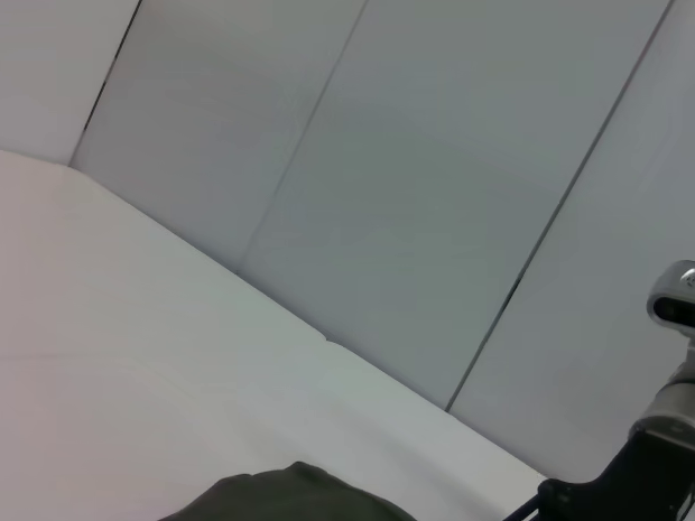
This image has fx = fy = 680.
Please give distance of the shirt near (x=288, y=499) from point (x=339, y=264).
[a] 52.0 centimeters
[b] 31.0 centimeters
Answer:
[a]
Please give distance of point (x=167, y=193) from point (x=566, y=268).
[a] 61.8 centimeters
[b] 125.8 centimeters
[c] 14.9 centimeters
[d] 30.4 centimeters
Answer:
[a]
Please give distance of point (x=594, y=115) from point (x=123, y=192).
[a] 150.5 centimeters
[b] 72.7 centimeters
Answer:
[b]
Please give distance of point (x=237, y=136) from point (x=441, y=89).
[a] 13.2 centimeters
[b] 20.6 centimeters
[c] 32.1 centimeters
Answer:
[c]
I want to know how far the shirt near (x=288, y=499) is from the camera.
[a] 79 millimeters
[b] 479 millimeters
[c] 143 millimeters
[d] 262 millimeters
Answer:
[b]
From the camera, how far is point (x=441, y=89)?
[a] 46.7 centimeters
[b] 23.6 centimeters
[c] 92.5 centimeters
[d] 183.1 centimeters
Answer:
[c]
